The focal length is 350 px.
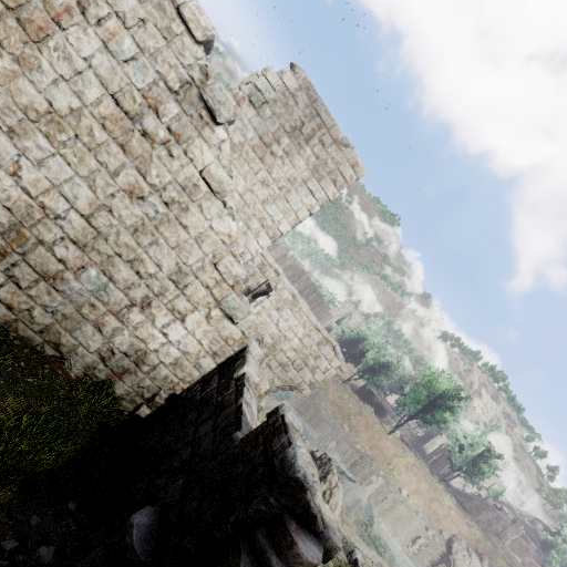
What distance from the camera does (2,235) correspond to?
735cm

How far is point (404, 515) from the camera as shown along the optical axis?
37128 mm

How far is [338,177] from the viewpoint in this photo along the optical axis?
41.6 ft

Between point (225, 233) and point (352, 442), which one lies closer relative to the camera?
point (225, 233)

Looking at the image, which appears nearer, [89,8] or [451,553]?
[89,8]

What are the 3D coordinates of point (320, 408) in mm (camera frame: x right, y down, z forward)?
(4310, 14346, 39485)

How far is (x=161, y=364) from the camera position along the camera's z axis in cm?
847

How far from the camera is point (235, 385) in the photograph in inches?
283

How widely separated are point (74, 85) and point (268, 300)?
29.1 feet

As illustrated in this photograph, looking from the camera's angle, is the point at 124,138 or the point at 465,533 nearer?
the point at 124,138

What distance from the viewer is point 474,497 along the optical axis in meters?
50.9

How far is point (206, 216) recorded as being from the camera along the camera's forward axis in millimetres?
7891

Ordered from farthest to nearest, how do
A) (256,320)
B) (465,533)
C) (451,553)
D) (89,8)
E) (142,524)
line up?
(465,533) → (451,553) → (256,320) → (89,8) → (142,524)

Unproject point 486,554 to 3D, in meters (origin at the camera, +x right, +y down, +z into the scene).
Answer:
(24.79, 33.06, 39.14)

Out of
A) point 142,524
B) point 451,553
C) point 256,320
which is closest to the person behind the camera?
point 142,524

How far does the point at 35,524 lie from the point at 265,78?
41.8 feet

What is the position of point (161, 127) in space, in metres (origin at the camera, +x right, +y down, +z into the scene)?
(-2.35, -3.01, 7.38)

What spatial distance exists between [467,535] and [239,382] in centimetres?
5022

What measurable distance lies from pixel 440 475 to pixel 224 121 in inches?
2682

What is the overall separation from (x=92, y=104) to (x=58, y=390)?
18.4 feet

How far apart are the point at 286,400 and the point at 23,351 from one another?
2901 cm

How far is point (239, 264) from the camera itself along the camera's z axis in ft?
27.1

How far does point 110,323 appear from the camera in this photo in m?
8.05
